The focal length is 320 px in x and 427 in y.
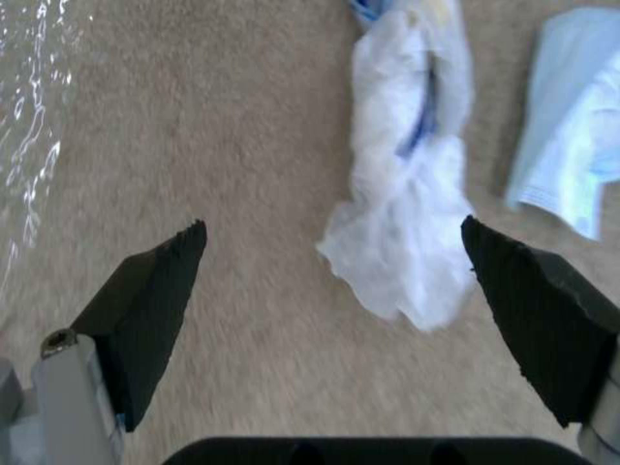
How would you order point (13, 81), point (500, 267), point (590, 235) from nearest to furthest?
1. point (500, 267)
2. point (13, 81)
3. point (590, 235)

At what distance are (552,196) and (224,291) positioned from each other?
0.670ft

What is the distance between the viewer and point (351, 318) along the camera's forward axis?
189mm

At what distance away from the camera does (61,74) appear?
0.506 feet

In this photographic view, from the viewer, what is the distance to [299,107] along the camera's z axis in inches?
6.98

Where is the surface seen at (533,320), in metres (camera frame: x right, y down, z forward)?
(0.063, 0.018, 0.088)

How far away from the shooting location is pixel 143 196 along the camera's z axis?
16.4cm

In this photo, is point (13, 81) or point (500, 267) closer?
point (500, 267)

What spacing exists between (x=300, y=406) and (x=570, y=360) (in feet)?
0.456

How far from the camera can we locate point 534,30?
0.670 ft

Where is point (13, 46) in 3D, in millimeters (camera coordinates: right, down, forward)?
(-143, -68, 150)

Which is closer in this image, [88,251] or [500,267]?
[500,267]

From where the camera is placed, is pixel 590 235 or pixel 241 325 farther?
pixel 590 235

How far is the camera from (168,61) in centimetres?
16.3

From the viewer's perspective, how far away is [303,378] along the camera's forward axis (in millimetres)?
185

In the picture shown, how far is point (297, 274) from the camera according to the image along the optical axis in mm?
181

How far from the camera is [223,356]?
17.5 centimetres

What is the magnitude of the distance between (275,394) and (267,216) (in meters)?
0.077

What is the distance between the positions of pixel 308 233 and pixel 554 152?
0.154 meters

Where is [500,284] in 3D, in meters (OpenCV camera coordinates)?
(0.062, 0.012, 0.102)

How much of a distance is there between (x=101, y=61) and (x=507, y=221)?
24.8 centimetres

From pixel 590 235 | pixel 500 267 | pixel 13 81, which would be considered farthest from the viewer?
pixel 590 235
